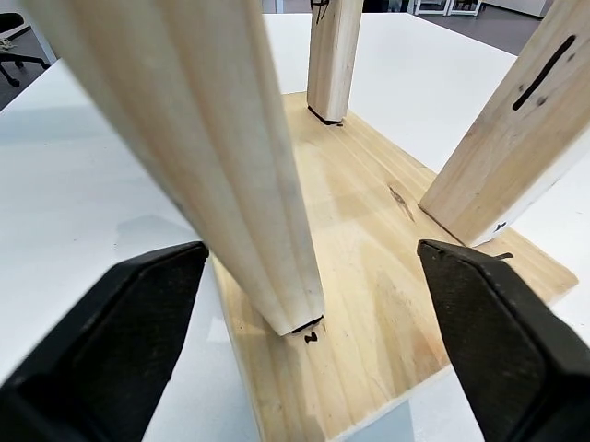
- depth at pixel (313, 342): 112 mm
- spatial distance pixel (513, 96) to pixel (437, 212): 67 mm
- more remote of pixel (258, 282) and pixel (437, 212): pixel (437, 212)
